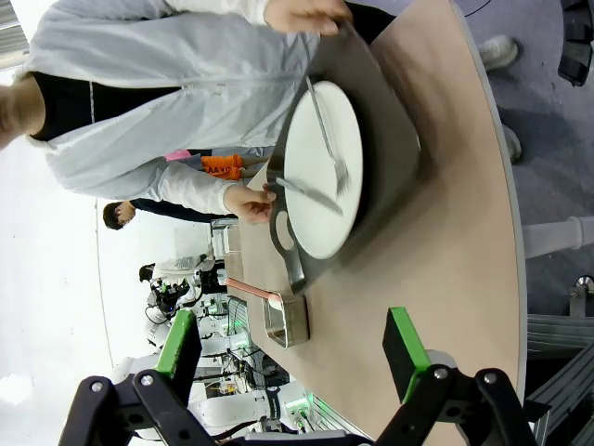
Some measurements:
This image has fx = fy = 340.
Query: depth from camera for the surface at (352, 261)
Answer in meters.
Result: 0.527 meters
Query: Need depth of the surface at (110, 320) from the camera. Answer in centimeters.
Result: 429.8 centimeters
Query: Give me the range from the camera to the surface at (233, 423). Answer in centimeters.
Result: 102.0 centimeters
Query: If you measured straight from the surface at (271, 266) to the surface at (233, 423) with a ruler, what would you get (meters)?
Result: 0.591 meters
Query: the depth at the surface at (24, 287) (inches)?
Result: 145.5 inches
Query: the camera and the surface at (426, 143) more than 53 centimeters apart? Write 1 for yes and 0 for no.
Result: 0
